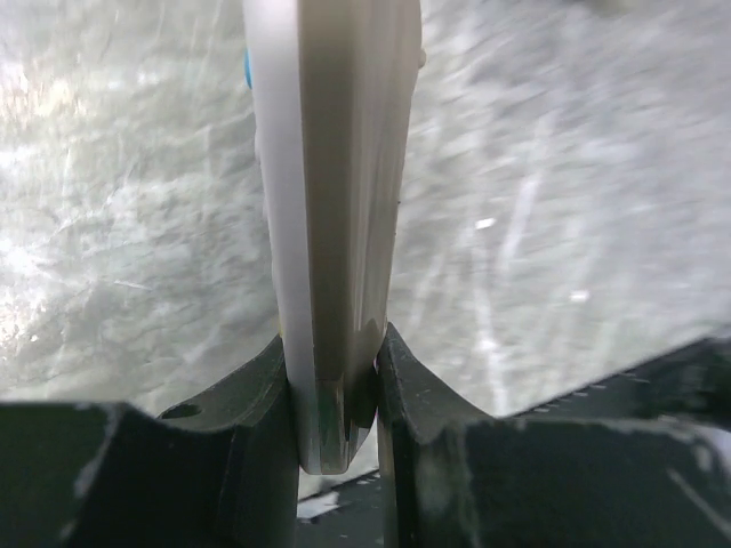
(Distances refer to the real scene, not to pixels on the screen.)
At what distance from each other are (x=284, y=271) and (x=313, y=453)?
5.6cm

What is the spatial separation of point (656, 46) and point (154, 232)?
0.345m

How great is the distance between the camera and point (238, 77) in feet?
0.607

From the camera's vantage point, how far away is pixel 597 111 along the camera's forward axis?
290 mm

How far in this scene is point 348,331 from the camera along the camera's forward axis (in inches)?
3.22

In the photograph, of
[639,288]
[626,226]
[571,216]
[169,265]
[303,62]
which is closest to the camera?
[303,62]

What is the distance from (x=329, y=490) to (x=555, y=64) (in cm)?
28.0

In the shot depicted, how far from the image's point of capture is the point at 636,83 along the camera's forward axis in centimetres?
30.4

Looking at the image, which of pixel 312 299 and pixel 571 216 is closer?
pixel 312 299

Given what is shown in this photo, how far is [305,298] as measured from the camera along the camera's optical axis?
2.93 inches

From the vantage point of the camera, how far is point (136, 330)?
0.184 metres

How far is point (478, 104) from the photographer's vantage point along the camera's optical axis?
0.244 m

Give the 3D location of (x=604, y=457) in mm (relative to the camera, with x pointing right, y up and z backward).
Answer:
(17, -13, -31)

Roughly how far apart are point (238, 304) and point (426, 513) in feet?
0.563

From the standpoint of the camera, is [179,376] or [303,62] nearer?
[303,62]

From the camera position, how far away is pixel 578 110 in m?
0.282

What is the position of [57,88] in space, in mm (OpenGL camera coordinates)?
(-109, 67, -157)

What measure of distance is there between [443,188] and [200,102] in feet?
0.423

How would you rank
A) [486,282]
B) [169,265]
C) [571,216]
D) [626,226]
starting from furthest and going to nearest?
[626,226], [571,216], [486,282], [169,265]

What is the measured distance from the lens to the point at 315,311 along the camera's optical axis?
76mm

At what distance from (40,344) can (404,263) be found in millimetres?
165

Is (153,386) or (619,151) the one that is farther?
(619,151)

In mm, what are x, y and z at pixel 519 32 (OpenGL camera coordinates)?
(87, 137, -249)
